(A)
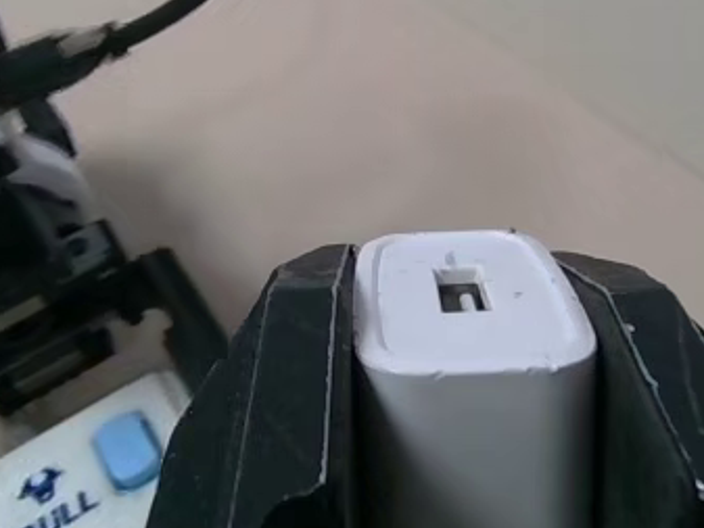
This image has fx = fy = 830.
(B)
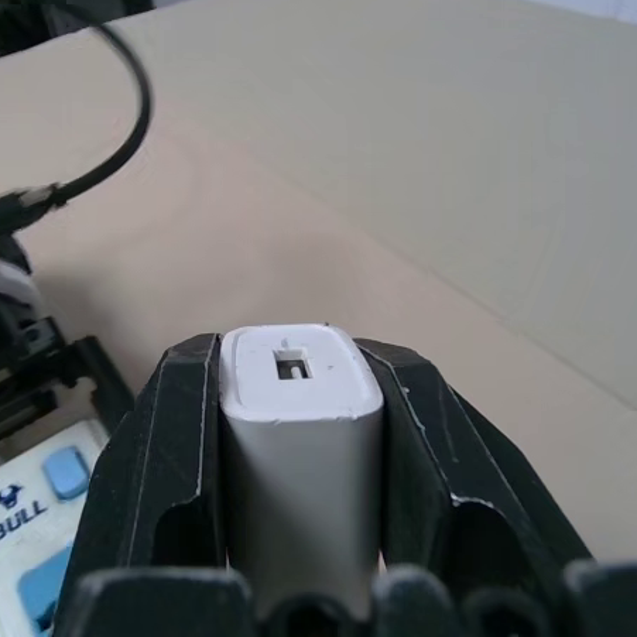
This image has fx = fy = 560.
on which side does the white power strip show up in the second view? left
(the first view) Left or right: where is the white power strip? left
